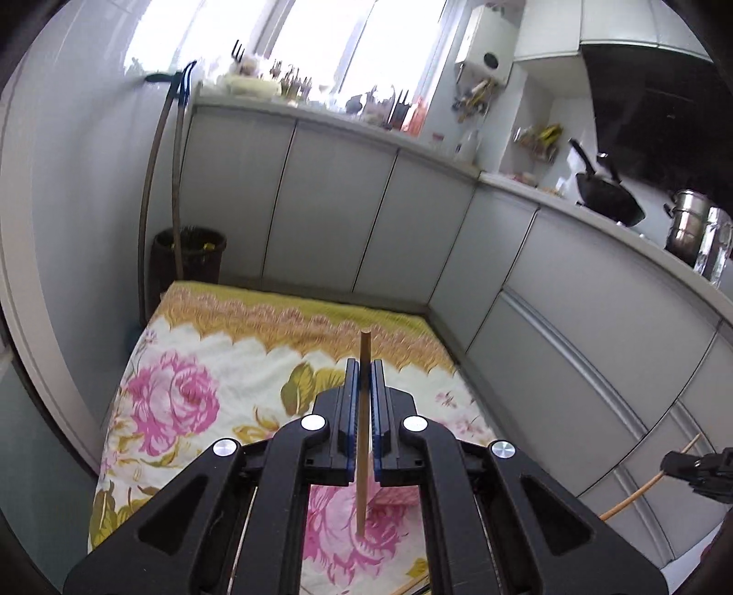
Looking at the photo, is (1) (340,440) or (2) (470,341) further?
(2) (470,341)

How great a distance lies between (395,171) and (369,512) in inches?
42.35

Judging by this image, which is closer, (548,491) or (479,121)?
(548,491)

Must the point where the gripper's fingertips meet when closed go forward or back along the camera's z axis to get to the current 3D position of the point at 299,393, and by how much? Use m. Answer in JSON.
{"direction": "forward", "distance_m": 0.270}

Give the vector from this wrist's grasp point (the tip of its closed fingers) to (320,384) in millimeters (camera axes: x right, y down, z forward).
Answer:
(-73, 101, 299)

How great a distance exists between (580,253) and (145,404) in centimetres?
103.3

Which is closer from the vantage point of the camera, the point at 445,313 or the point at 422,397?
the point at 422,397

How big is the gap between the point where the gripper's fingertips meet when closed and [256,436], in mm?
269

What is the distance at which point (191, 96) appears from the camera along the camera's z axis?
0.629 metres

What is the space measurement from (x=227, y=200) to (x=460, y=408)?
3.277 ft

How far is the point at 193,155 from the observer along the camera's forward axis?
0.787m

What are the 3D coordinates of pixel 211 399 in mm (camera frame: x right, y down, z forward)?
(-212, 138, 328)

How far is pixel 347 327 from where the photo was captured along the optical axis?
1.928 feet

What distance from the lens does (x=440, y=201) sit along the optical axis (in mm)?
1132

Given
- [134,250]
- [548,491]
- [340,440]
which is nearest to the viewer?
[548,491]

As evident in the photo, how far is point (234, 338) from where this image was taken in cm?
44.1

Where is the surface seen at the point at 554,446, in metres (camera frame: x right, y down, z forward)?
(0.558, 0.438, 0.615)

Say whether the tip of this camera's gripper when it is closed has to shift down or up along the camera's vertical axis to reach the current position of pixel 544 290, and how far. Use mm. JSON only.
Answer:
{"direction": "up", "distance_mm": 61}

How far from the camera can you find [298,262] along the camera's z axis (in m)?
1.128

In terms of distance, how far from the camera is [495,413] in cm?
91.4

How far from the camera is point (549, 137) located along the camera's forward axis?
117.0 cm

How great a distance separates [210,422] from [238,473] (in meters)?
0.311

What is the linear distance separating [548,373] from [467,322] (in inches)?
17.41

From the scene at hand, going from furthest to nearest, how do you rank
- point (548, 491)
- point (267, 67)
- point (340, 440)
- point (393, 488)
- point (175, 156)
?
point (267, 67) → point (175, 156) → point (393, 488) → point (340, 440) → point (548, 491)

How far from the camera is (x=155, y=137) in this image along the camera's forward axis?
40.9cm

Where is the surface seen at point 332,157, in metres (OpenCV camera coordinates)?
(-0.123, -0.520, 0.939)

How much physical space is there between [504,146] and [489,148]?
4.64 inches
